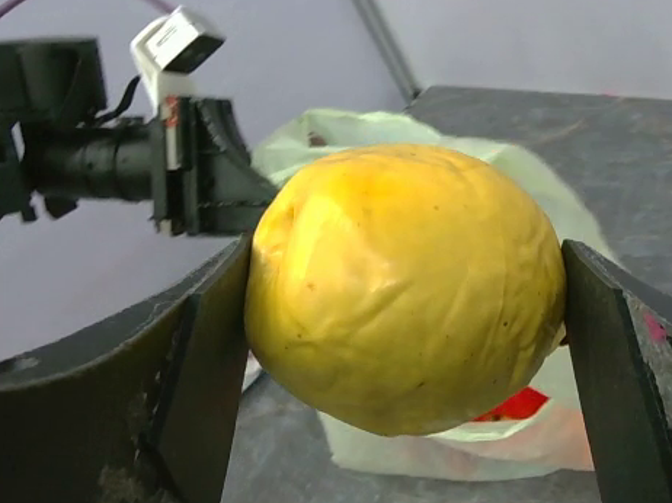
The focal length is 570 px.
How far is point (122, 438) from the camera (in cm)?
7.5
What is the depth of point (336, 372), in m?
0.112
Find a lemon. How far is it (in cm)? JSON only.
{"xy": [403, 310], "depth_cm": 11.0}
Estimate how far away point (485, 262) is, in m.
0.118
